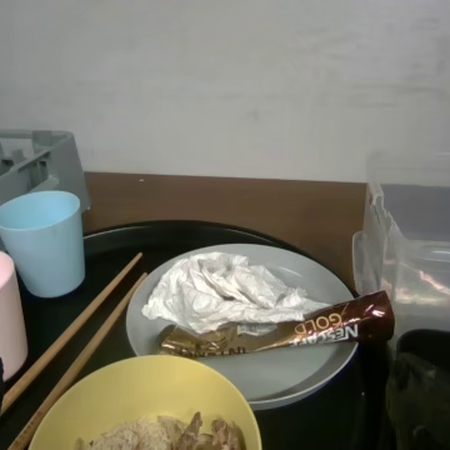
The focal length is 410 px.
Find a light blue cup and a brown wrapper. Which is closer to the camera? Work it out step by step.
Light blue cup: at (30, 235), depth ~ 33.3 cm
Brown wrapper: at (359, 319), depth ~ 27.2 cm
Depths: 27.2 < 33.3
Closer to the camera: brown wrapper
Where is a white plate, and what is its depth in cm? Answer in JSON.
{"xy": [278, 375], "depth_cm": 29.3}
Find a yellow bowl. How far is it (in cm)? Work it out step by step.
Pixel: (148, 386)
Opposite edges: (56, 402), (246, 402)
Size in pixels = 246 - 56 = 190 px
True size ~ 10.7 cm
Depth = focal length * true size / size in pixels = 410 * 10.7 / 190 = 23.1 cm
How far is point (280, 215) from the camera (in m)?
0.52
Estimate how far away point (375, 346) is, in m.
0.30
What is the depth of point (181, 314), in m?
0.33
